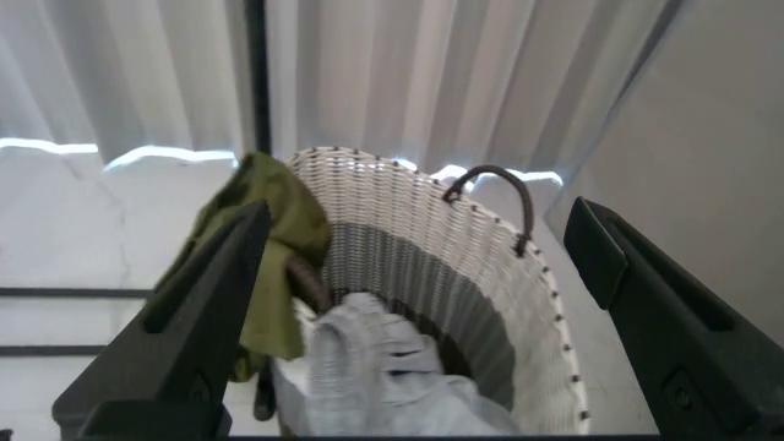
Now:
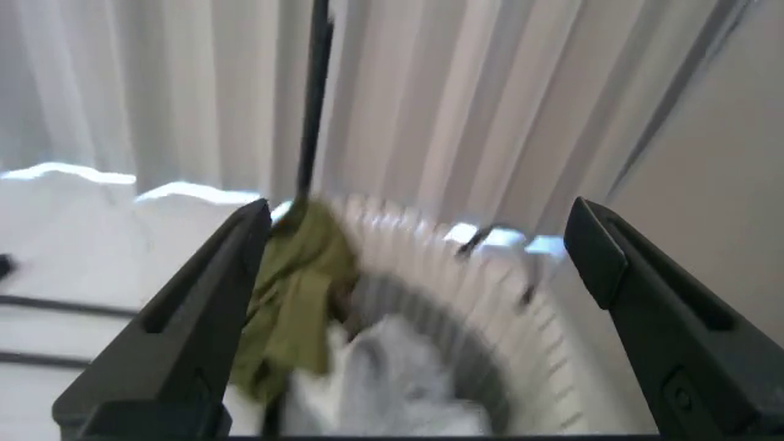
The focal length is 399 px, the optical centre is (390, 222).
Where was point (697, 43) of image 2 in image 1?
out of view
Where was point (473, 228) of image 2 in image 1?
[465, 165]
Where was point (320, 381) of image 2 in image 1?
[293, 362]
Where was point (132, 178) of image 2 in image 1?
[94, 147]
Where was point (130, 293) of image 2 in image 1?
[109, 270]
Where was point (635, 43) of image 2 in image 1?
out of view
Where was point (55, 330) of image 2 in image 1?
[35, 317]
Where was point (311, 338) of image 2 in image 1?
[276, 318]
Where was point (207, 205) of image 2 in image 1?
[182, 165]
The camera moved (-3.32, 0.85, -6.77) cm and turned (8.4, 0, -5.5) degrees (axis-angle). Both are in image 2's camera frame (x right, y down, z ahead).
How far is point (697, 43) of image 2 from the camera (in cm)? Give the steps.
Same point in image 1: out of view, so can't triangulate
Estimated depth ≈ 114.7 cm
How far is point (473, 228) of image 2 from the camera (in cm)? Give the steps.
Same point in image 1: (465, 165)
Lens distortion: small
Corrected for the turn = (465, 165) rotated by (-8.4, 0, 5.5) degrees = (467, 231)
Disparity in x = 467 - 473 = -6 px, too small to triangulate
Estimated depth ≈ 145.8 cm
